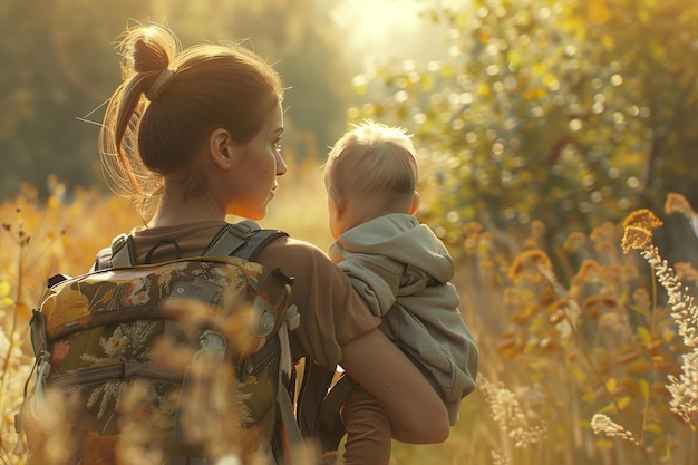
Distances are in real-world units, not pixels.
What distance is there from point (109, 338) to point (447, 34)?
9.96 meters

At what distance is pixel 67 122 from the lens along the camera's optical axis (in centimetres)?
5800

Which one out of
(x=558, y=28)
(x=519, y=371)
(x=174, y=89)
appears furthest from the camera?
(x=558, y=28)

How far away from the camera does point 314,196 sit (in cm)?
2702

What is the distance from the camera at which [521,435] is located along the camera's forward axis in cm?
583

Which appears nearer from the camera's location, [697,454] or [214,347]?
[214,347]

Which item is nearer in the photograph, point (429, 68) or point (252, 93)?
point (252, 93)

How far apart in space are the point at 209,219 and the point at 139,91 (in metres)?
0.35

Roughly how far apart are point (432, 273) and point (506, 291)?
2.49m

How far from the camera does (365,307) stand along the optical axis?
413 centimetres

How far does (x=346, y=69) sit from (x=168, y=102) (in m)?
65.2

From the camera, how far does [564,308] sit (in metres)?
5.87

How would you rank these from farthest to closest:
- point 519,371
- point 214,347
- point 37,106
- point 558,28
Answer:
point 37,106
point 558,28
point 519,371
point 214,347

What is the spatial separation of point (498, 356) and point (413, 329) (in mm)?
4171

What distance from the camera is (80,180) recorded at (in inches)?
2382

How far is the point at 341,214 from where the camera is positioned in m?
5.13

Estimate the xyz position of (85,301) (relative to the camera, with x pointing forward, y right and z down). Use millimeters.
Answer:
(3838, -547, 143)

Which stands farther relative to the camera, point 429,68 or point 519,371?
point 429,68

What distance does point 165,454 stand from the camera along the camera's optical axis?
11.7 feet

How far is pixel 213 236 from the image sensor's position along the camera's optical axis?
404cm

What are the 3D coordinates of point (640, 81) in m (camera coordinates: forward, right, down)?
(11.49, 1.81, -0.94)

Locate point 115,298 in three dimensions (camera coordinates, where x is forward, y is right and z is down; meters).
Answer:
(3.77, -0.48, 0.13)

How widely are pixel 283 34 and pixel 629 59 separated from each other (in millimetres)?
53292
